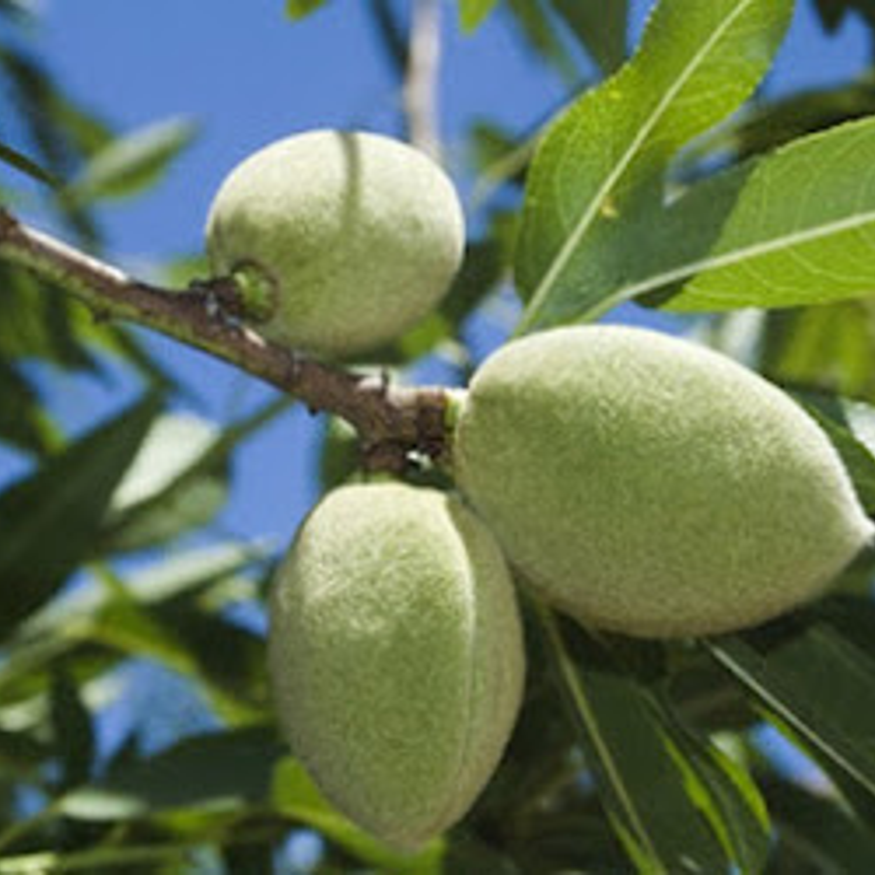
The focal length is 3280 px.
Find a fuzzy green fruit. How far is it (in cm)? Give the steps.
Location: (652, 481)
Edge pixels: (463, 411), (852, 558)
Span in the image = √((852 - 463)² + (558 - 411)²) = 416 px
Actual span ≈ 3.6 cm
Distance = focal length × actual span / span in the image = 3280 × 3.6 / 416 = 28.4 cm
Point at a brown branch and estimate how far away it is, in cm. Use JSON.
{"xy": [176, 316], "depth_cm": 30.7}
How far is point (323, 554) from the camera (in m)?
0.29
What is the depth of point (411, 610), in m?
0.29
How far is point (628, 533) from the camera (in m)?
0.28
